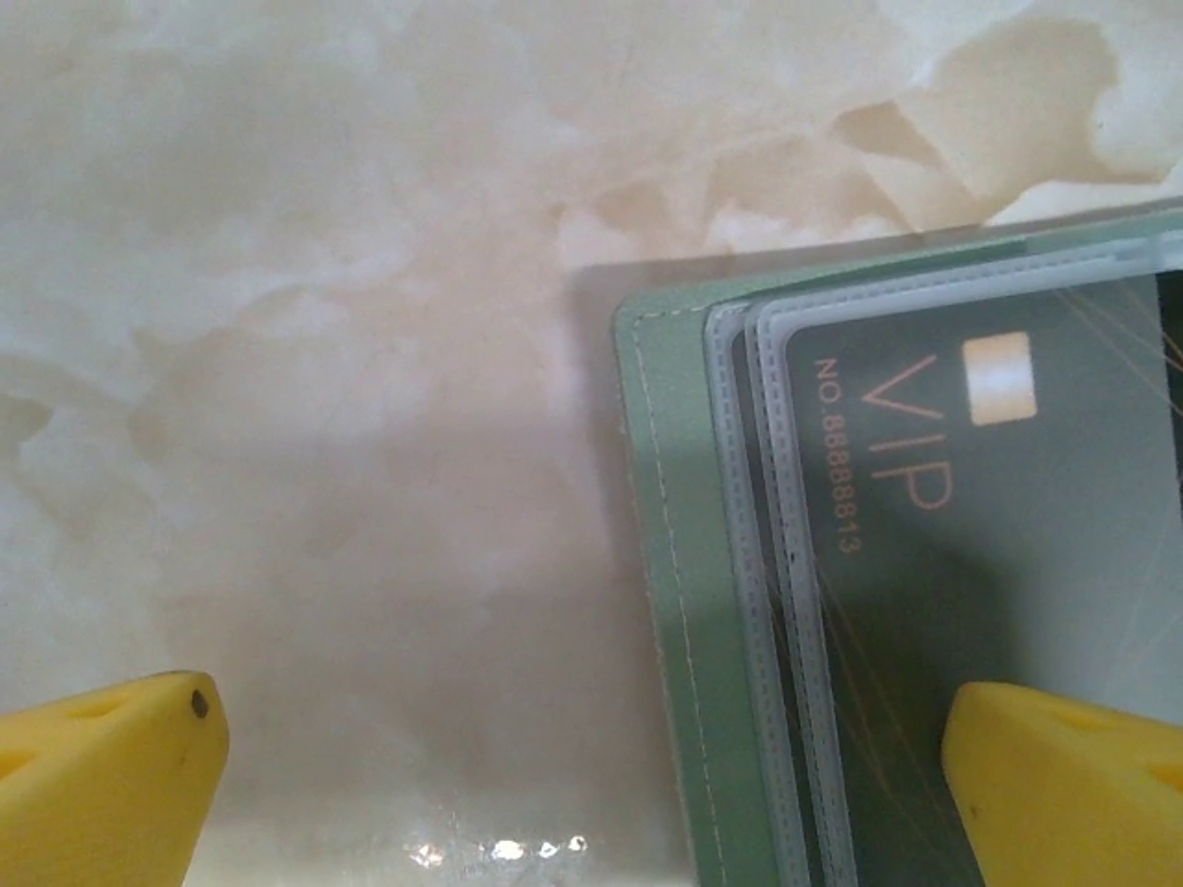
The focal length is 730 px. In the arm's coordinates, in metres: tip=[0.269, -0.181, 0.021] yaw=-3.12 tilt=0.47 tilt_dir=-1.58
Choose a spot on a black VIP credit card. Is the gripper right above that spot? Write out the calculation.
Black VIP credit card: pixel (987, 442)
Spot straight below the gripper: (584, 689)
Gap right in the image ≈ 0.051 m
Gap up in the image ≈ 0.035 m
Image right, in the arm's axes = (cos(yaw), sin(yaw)) = (cos(-3.12), sin(-3.12)) = (-1.000, -0.022)
Image up, in the arm's axes = (-sin(yaw), cos(yaw)) = (0.022, -1.000)
Move = gap right × image right + gap up × image up = 0.051 × (-1.000, -0.022) + 0.035 × (0.022, -1.000) = (-0.050, -0.036) m
Goal = tip + move = (0.269, -0.181) + (-0.050, -0.036) = (0.219, -0.217) m
Distance to move = √((-0.050)² + (-0.036)²) = 0.062 m
Lined up (within 0.02 m)? 0.062 ≥ 0.02, so no
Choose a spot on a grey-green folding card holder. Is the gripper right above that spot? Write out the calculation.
Grey-green folding card holder: pixel (742, 821)
Spot straight below the gripper: (584, 689)
Gap right in the image ≈ 0.021 m
Gap up in the image ≈ -0.014 m
Image right, in the arm's axes = (cos(yaw), sin(yaw)) = (cos(-3.12), sin(-3.12)) = (-1.000, -0.022)
Image up, in the arm's axes = (-sin(yaw), cos(yaw)) = (0.022, -1.000)
Move = gap right × image right + gap up × image up = 0.021 × (-1.000, -0.022) + (-0.014) × (0.022, -1.000) = (-0.021, 0.014) m
Goal = tip + move = (0.269, -0.181) + (-0.021, 0.014) = (0.248, -0.167) m
Distance to move = √((-0.021)² + 0.014²) = 0.025 m
Lined up (within 0.02 m)? 0.025 ≥ 0.02, so no
